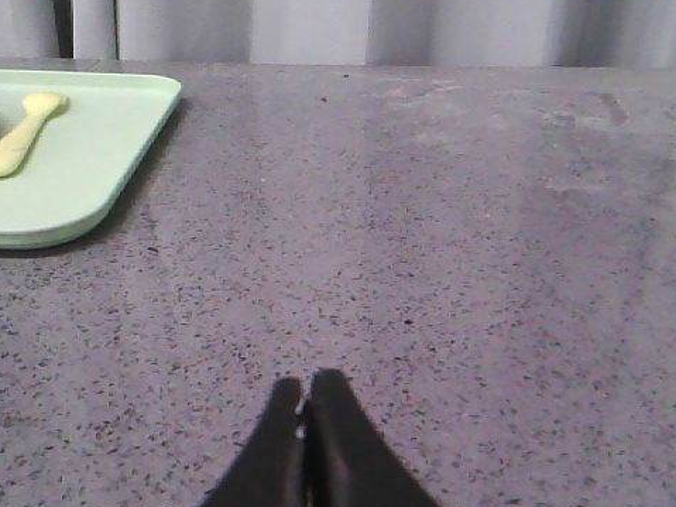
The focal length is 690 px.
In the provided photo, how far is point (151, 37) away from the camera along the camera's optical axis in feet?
2.070

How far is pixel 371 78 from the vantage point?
599 millimetres

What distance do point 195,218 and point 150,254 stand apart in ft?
0.137

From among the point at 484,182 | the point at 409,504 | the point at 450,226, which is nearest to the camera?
the point at 409,504

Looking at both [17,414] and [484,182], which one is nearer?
[17,414]

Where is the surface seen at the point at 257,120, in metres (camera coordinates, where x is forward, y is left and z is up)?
(0.489, 0.057, 0.094)

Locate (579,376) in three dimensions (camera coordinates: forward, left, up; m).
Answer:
(0.252, -0.085, -0.043)

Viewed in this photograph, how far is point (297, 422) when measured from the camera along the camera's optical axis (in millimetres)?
95

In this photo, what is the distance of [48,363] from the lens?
24.5 cm

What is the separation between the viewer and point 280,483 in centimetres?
8.1

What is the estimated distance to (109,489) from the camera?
198 mm

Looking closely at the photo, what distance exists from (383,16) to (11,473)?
531 mm

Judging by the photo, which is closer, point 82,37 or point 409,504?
point 409,504

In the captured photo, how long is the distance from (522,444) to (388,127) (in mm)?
303

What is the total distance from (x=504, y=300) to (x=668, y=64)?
0.473 meters

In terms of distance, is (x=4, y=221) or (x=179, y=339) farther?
(x=4, y=221)

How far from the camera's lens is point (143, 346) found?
255 millimetres

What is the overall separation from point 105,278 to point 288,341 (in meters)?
0.090

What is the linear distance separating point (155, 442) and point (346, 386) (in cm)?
12.7

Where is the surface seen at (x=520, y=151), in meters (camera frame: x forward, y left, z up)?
(0.451, -0.116, 0.065)

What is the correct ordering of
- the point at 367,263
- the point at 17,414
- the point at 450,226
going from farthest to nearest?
1. the point at 450,226
2. the point at 367,263
3. the point at 17,414

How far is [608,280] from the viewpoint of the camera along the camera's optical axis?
31.2 centimetres

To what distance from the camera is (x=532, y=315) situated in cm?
28.5
